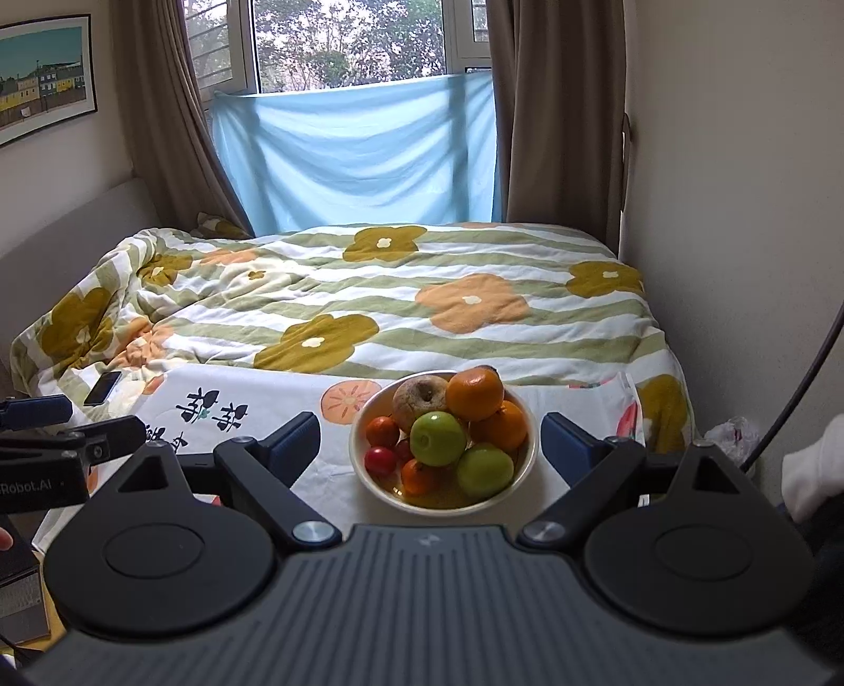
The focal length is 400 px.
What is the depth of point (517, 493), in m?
0.364
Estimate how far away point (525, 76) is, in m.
1.160
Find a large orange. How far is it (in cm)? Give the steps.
Pixel: (473, 391)
Opposite edges: (446, 403), (503, 386)
Span in pixels = √((503 − 446)² + (403 − 386)²) = 59 px
Real span ≈ 5.8 cm
Depth = focal length × real span ÷ span in pixels = 400 × 5.8 ÷ 59 = 39.3 cm
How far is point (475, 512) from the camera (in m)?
0.319
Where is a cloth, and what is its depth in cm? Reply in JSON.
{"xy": [558, 53], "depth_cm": 109.3}
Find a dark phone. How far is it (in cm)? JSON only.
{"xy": [106, 382], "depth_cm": 79.9}
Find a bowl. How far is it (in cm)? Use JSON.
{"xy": [379, 406], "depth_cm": 44.8}
